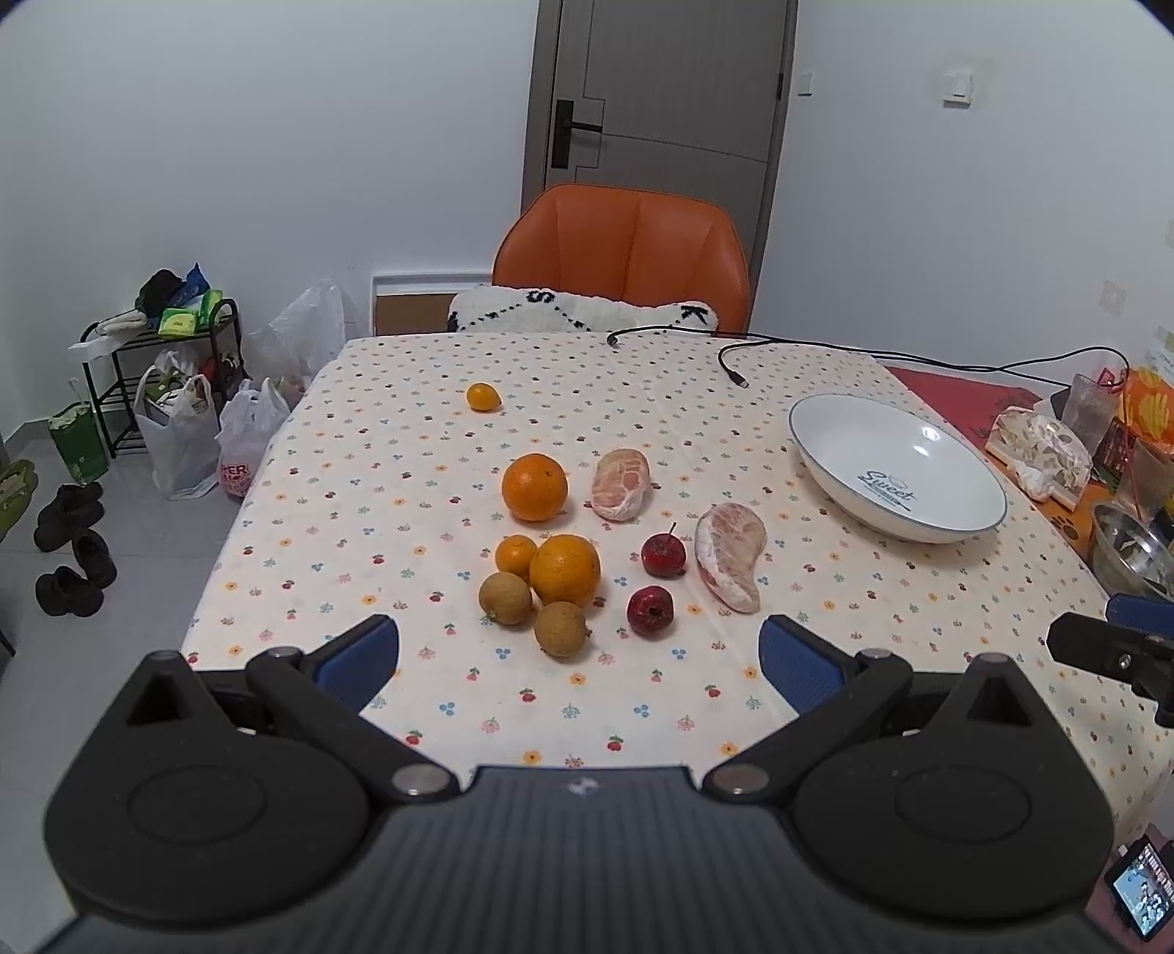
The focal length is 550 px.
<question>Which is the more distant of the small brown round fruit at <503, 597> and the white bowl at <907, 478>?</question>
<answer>It's the white bowl.</answer>
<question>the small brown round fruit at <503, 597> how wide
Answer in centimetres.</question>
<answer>It's about 2.7 centimetres across.</answer>
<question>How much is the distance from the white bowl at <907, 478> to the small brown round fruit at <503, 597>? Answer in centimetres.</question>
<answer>Around 37.0 centimetres.</answer>
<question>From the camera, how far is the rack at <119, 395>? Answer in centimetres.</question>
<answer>Looks like 154.1 centimetres.</answer>
